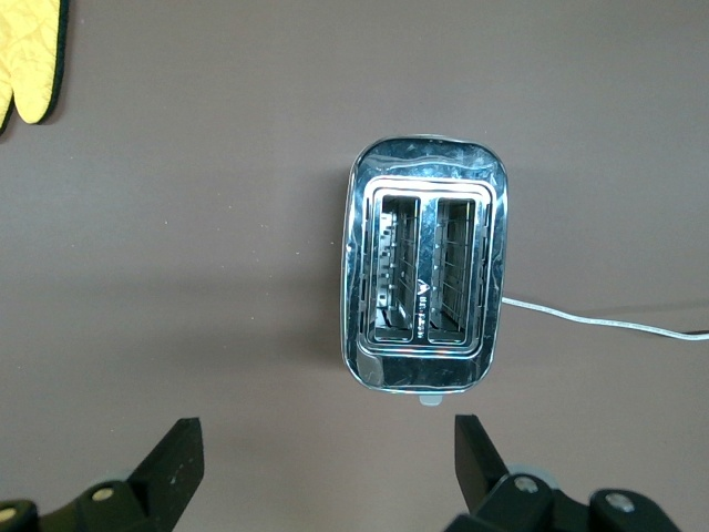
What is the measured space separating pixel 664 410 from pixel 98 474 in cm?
82.5

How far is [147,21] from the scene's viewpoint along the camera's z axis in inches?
21.60

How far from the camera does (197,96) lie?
560 millimetres

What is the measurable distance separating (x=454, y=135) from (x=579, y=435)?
46.5cm

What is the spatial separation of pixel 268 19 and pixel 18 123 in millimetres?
356

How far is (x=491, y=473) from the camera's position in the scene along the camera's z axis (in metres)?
0.114

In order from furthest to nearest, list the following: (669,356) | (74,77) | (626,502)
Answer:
(669,356)
(74,77)
(626,502)

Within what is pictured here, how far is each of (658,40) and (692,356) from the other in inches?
17.26

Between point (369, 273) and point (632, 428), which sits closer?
point (369, 273)

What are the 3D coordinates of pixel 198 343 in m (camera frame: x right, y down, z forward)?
(-0.220, 0.105, 0.595)

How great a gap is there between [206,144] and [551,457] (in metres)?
0.657

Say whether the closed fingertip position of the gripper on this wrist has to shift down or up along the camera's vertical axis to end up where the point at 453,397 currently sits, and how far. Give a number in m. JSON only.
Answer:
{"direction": "down", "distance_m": 0.125}

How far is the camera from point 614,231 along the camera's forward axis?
0.588m

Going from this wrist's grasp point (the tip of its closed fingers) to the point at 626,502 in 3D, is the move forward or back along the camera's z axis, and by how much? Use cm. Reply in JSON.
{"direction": "back", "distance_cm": 7.0}

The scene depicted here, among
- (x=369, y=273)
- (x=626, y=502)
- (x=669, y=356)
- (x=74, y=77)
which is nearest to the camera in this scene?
(x=626, y=502)

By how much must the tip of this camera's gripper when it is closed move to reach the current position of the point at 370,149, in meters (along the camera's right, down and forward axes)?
(0.023, -0.171, 0.237)

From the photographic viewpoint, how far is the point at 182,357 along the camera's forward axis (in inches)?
23.48

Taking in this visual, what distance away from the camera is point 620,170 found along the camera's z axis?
22.82 inches

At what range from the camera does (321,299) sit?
592 millimetres

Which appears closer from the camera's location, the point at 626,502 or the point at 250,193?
the point at 626,502

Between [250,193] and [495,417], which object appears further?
[495,417]

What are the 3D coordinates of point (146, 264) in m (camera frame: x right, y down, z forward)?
(-0.287, -0.005, 0.581)

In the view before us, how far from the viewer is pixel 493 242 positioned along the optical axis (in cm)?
41.1

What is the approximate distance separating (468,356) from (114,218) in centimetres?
48.6

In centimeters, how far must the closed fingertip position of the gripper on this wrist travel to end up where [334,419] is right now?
47.4

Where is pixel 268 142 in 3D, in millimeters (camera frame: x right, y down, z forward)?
(-118, -166, 568)

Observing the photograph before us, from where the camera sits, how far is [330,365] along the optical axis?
1.975 ft
